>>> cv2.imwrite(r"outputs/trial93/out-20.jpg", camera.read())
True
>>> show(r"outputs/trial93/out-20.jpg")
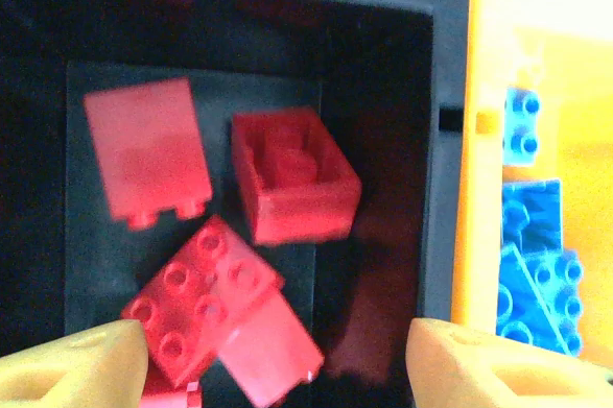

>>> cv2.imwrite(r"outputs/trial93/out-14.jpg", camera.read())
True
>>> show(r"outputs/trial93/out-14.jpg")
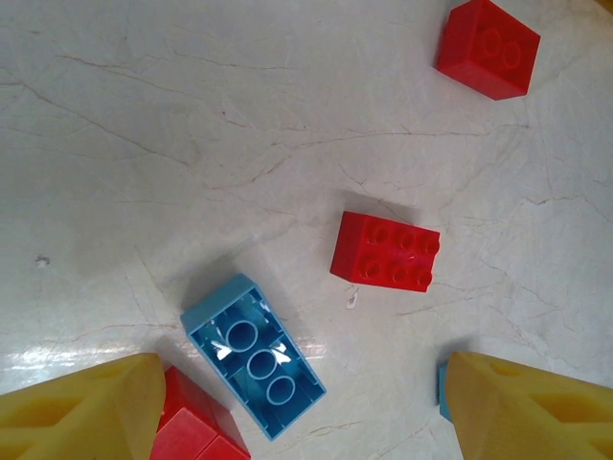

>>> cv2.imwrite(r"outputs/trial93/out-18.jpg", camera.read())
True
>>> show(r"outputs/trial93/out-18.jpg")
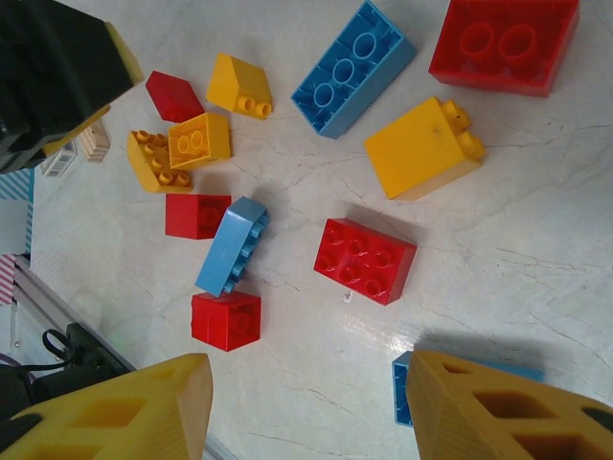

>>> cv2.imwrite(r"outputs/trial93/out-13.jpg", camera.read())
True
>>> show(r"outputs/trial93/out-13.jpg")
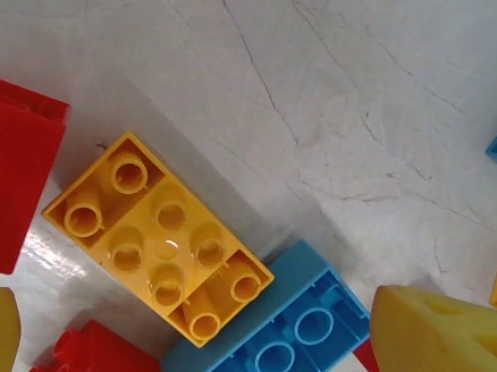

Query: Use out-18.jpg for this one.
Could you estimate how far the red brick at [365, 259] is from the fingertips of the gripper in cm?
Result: 11.3 cm
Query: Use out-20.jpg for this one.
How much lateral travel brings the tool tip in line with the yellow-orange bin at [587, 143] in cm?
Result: right 14.1 cm
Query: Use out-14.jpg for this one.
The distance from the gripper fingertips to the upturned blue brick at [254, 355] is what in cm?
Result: 6.9 cm
